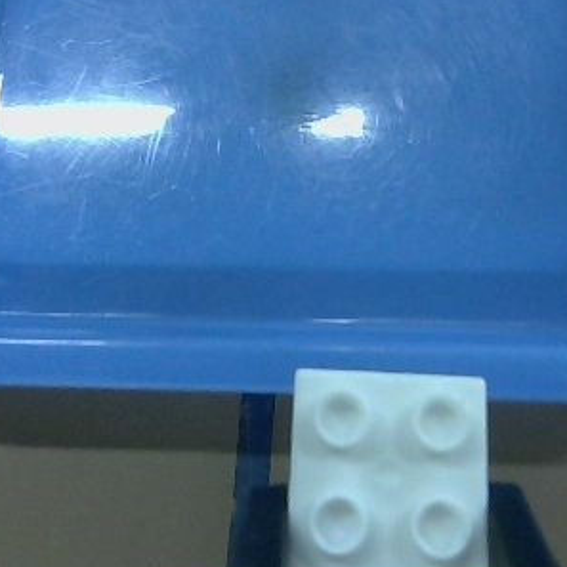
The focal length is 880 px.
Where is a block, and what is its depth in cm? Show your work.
Position in the image: (386, 483)
Endpoints: (291, 470), (486, 480)
Size in pixels = √((486 − 291)² + (480 − 470)²) = 195 px
True size ≈ 3.1 cm
Distance from the camera = focal length × true size / size in pixels = 880 × 3.1 / 195 = 14.0 cm
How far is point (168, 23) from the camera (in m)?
0.31
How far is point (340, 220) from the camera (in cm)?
27.9
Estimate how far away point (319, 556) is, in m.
0.14
